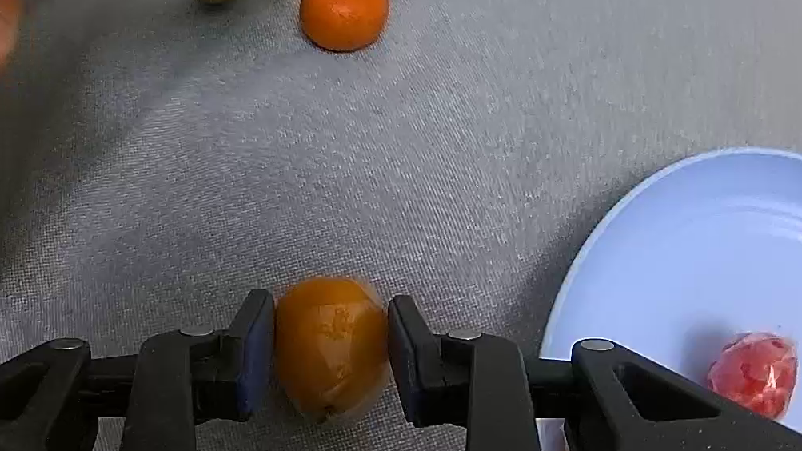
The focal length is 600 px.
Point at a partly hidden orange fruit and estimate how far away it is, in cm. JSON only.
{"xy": [330, 322], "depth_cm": 12.8}
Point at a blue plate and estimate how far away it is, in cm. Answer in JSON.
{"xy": [744, 239], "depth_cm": 18.7}
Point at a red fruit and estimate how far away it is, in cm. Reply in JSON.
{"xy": [757, 369], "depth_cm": 13.7}
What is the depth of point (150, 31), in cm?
27.5
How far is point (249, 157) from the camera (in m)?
0.23
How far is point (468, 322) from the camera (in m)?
0.19
